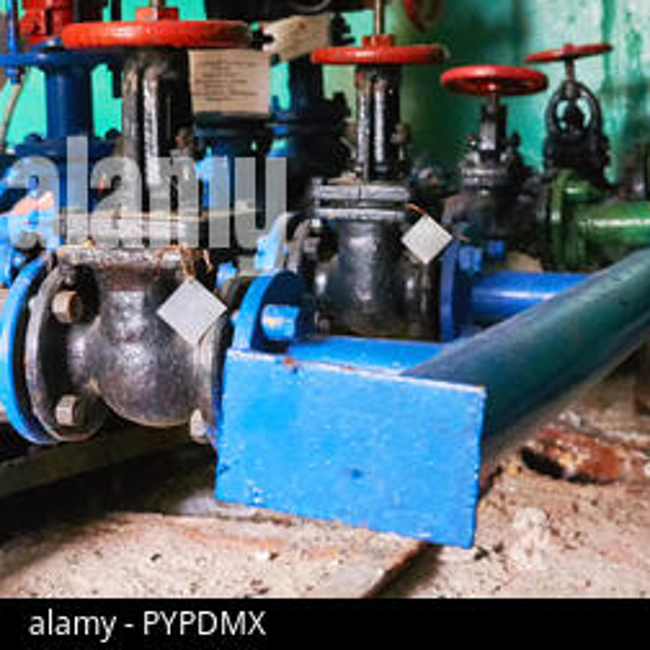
> Estimate the actual length of the red handwheel located at (x=158, y=32). Report lengths in cm. Tell me briefly.
That's around 23 centimeters.
> Distance between the cast iron valve located at (x=493, y=156) and the red handwheel located at (x=158, y=32) please
Report lengths in cm. Tell me briefly.
Roughly 144 centimeters in a straight line.
> Length of the cast iron valve located at (x=493, y=156) (longest side)? Report lengths in cm. Tell me briefly.
Maybe 34 centimeters.
